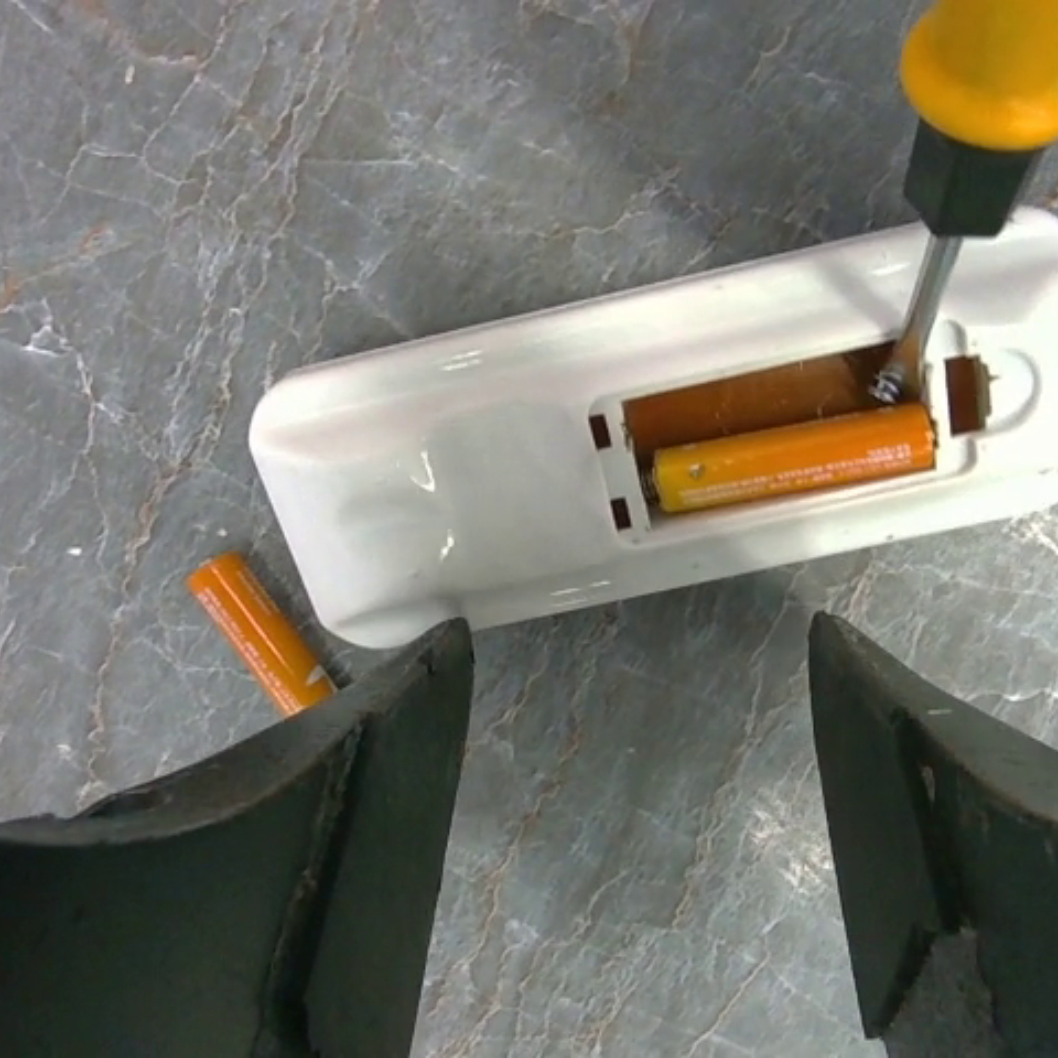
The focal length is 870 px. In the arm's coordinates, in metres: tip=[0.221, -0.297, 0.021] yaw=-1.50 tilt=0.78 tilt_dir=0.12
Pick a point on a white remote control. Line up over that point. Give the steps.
White remote control: at (463, 463)
Spot straight below the gripper: (640, 631)
Gap right in the picture ≈ -0.026 m
Gap up in the picture ≈ 0.031 m
Picture right, in the arm's axes = (cos(yaw), sin(yaw)) = (cos(-1.50), sin(-1.50)) = (0.071, -0.997)
Picture up, in the arm's axes = (-sin(yaw), cos(yaw)) = (0.997, 0.071)
Move = gap right * picture right + gap up * picture up = -0.026 * (0.071, -0.997) + 0.031 * (0.997, 0.071) = (0.029, 0.028) m
New position = tip + move = (0.221, -0.297) + (0.029, 0.028) = (0.250, -0.269) m
Length of the move = sqrt(0.029^2 + 0.028^2) = 0.040 m
Lined up before moving (within 0.02 m)? 0.040 >= 0.02, so no
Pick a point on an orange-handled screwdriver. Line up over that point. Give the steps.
Orange-handled screwdriver: at (988, 91)
Spot straight below the gripper: (640, 631)
Gap right in the picture ≈ 0.037 m
Gap up in the picture ≈ 0.064 m
Picture right, in the arm's axes = (cos(yaw), sin(yaw)) = (cos(-1.50), sin(-1.50)) = (0.071, -0.997)
Picture up, in the arm's axes = (-sin(yaw), cos(yaw)) = (0.997, 0.071)
Move = gap right * picture right + gap up * picture up = 0.037 * (0.071, -0.997) + 0.064 * (0.997, 0.071) = (0.066, -0.032) m
New position = tip + move = (0.221, -0.297) + (0.066, -0.032) = (0.287, -0.329) m
Length of the move = sqrt(0.066^2 + (-0.032)^2) = 0.073 m
Lined up before moving (within 0.02 m)? 0.073 >= 0.02, so no
